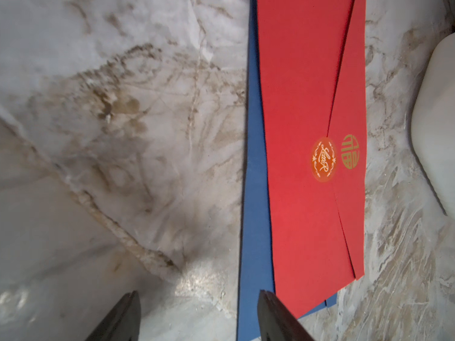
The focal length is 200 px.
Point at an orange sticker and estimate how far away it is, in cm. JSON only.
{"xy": [324, 149], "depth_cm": 15.4}
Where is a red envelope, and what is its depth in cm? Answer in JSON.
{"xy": [312, 45], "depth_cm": 14.3}
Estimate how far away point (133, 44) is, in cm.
9.2
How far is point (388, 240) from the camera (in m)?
0.218
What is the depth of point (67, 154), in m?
0.083
